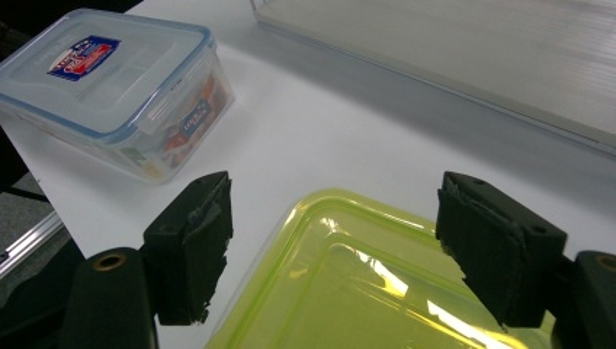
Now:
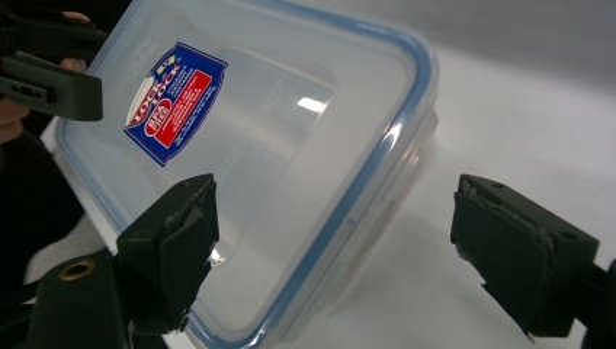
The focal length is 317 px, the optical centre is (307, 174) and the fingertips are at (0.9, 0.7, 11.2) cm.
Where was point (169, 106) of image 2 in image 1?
[82, 59]
